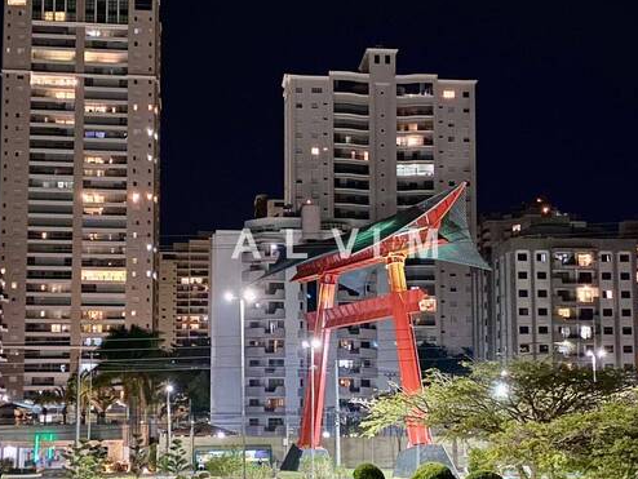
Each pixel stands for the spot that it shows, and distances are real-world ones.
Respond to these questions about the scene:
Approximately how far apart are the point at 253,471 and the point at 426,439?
810 cm

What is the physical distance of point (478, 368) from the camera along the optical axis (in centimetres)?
4308

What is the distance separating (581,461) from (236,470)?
23.2 metres

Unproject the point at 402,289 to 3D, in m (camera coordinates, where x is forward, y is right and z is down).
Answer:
(50.25, 3.93, 2.38)

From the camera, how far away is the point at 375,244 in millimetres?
50903

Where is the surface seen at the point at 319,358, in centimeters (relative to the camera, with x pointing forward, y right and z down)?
(5639, 4, 628)

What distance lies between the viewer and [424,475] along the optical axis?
1103 inches

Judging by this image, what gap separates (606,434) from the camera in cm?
2670

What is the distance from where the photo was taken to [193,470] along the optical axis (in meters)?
59.5

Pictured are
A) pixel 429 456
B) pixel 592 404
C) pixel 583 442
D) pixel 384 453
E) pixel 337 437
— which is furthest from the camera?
pixel 384 453

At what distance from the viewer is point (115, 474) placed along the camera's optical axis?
66898mm

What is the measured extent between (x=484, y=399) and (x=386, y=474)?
2190 cm

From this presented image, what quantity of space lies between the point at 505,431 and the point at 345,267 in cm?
2399

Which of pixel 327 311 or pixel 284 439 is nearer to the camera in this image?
pixel 327 311

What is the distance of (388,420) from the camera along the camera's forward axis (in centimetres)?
4257

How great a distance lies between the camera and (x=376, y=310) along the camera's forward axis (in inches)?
2036

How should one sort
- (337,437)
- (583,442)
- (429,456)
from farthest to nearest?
(337,437) → (429,456) → (583,442)

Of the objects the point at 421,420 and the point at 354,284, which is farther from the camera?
the point at 354,284

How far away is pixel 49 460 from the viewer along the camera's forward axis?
254ft

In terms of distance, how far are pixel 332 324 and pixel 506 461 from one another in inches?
1009

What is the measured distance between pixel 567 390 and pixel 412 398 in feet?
19.2

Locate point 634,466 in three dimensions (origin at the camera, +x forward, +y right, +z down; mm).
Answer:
(25718, 7649, 5507)

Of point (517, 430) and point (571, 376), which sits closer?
point (517, 430)
